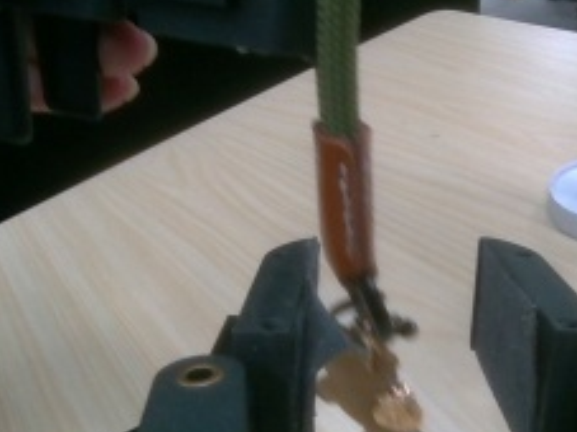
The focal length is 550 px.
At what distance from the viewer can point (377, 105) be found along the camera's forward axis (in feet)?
1.481

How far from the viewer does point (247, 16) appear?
0.109 meters

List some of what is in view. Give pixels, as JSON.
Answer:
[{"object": "green cord", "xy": [339, 19]}]

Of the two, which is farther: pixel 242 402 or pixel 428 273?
pixel 428 273

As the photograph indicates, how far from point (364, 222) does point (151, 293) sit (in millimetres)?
237

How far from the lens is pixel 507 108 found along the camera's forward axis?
15.84 inches

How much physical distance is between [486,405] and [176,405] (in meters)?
0.188

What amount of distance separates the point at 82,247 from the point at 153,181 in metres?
0.077

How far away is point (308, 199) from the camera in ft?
1.209

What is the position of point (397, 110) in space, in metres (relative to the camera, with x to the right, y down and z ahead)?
(0.088, -0.084, 0.438)

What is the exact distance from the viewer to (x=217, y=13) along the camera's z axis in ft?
0.365

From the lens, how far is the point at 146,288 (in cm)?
33.5

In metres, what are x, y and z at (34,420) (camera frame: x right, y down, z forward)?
(-0.122, 0.099, 0.275)

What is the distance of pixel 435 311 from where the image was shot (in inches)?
10.42

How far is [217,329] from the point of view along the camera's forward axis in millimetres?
293

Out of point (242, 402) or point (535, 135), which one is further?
point (535, 135)

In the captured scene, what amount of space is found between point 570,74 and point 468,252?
0.729 ft

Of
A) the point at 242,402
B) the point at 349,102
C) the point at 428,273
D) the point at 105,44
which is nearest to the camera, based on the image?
the point at 242,402
